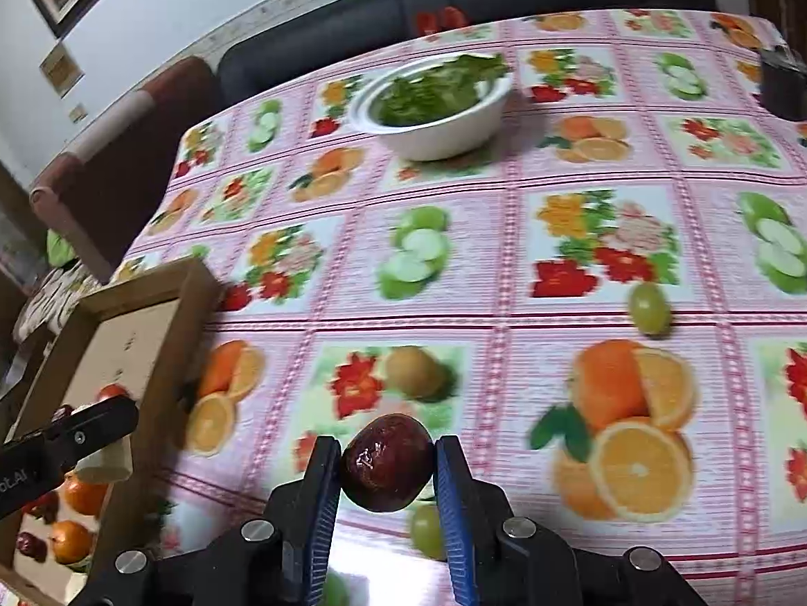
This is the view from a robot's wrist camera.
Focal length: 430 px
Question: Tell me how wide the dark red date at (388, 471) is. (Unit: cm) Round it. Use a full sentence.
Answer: The physical width of the dark red date at (388, 471) comes out to 3cm.

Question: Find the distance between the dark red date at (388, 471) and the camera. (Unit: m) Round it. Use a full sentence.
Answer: The camera is separated from the dark red date at (388, 471) by 0.11m.

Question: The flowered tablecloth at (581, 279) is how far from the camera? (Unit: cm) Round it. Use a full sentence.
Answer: The range from the camera to the flowered tablecloth at (581, 279) is 22cm.

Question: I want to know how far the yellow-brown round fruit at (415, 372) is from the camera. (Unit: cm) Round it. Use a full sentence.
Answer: The yellow-brown round fruit at (415, 372) has a depth from the camera of 20cm.

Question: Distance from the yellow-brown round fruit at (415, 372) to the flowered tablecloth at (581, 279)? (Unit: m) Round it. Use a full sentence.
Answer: The flowered tablecloth at (581, 279) and the yellow-brown round fruit at (415, 372) are 0.11m apart.

